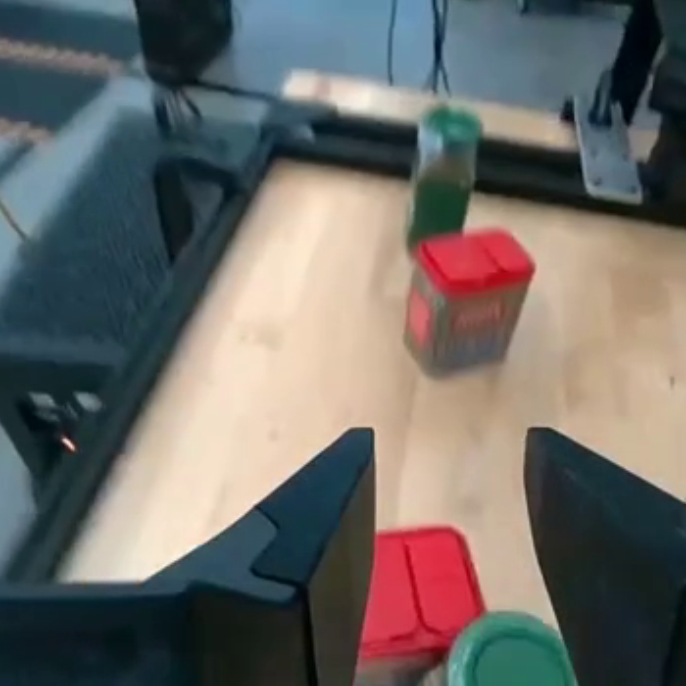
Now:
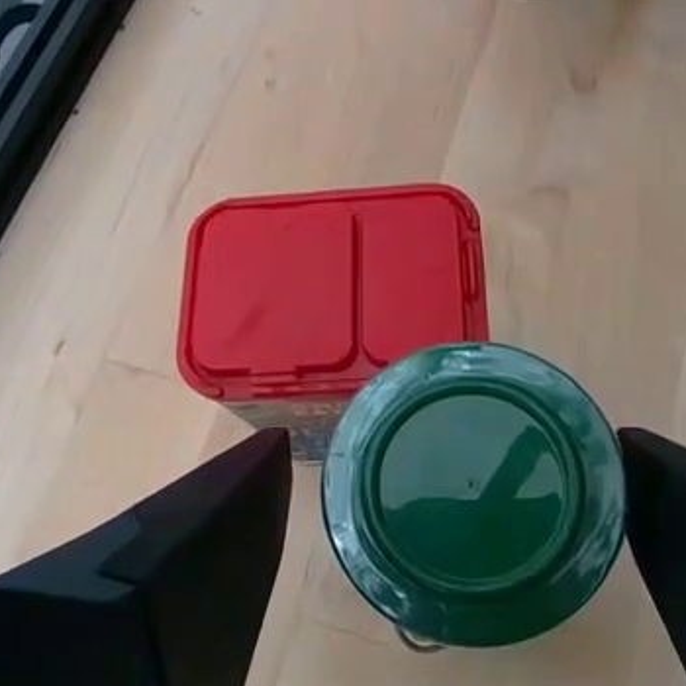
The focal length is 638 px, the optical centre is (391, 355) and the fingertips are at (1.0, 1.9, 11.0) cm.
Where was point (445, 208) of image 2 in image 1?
[452, 539]
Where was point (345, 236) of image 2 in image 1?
[402, 558]
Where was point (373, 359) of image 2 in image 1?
[430, 629]
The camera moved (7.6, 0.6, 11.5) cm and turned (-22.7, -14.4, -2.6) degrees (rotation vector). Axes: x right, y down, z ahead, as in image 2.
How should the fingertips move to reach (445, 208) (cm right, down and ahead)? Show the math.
Match in image 1: (452, 539)
Lens distortion: small
Corrected for the turn = (452, 539) rotated by (22.7, 14.4, 2.6) degrees = (615, 289)
Disparity in x = 615 - 445 = 170 px
Pixels from centre = 615 - 391 = 224 px
Depth = (focal length × move right - pixels from centre × move ahead) / disparity = (638 × 7.6 - 224 × 11.5) / 170 = (4848.8 - 2576) / 170 = 2272.8 / 170 = 13.4 cm
Right of the camera = (x - centre x) × depth / focal length = (445 - 391) × 13.4 / 638 = 1.1 cm
Down from the camera = (y - centre y) × depth / focal length = (208 - 355) × 13.4 / 638 = -3.1 cm
Offset = (right, down, depth) - fingertips = (1.1, -3.1, 13.4) - (1.0, 1.9, 11.0) = (0.1, -5.0, 2.4) cm
Is that point where the fingertips would close? no
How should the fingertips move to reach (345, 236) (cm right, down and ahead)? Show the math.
Match in image 1: (402, 558)
Lens distortion: small
Corrected for the turn = (402, 558) rotated by (22.7, 14.4, 2.6) degrees = (561, 304)
Disparity in x = 561 - 345 = 216 px
Pixels from centre = 561 - 391 = 170 px
Depth = (focal length × move right - pixels from centre × move ahead) / disparity = (638 × 7.6 - 170 × 11.5) / 216 = (4848.8 - 1955) / 216 = 2893.8 / 216 = 13.4 cm
Right of the camera = (x - centre x) × depth / focal length = (345 - 391) × 13.4 / 638 = -1.0 cm
Down from the camera = (y - centre y) × depth / focal length = (236 - 355) × 13.4 / 638 = -2.5 cm
Offset = (right, down, depth) - fingertips = (-1.0, -2.5, 13.4) - (1.0, 1.9, 11.0) = (-2.0, -4.4, 2.4) cm
Is that point where the fingertips would close? no
